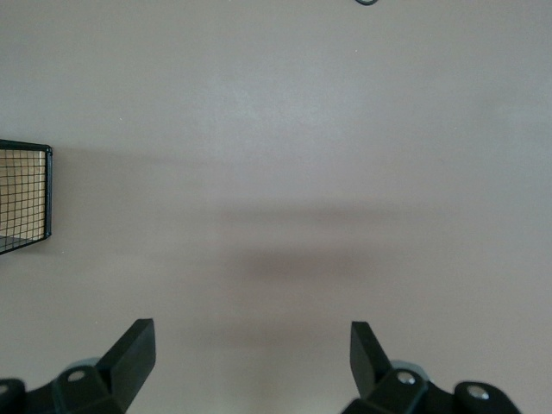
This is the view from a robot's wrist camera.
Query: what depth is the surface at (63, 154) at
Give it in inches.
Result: 21.6 inches.
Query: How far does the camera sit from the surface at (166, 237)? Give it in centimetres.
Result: 56.7 centimetres.
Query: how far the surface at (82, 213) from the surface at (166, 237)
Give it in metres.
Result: 0.148 metres.
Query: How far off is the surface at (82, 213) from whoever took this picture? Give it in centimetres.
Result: 56.3 centimetres.
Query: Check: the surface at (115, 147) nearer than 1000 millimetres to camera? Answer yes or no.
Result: Yes.
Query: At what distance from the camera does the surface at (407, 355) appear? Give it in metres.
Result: 0.591 metres.
